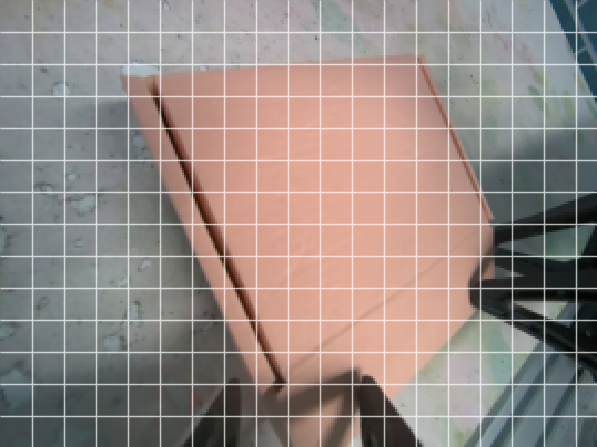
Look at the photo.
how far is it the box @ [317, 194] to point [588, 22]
26.2 inches.
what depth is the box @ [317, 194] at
4.0 inches.
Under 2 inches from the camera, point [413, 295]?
Nope.
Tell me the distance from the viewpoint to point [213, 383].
4.1 inches.
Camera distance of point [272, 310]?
3.2 inches.
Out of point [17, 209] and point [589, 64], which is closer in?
Point [17, 209].
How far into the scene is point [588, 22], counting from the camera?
17.8 inches.
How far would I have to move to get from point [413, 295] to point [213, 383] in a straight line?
3.8 inches.
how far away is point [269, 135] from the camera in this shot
3.9 inches.
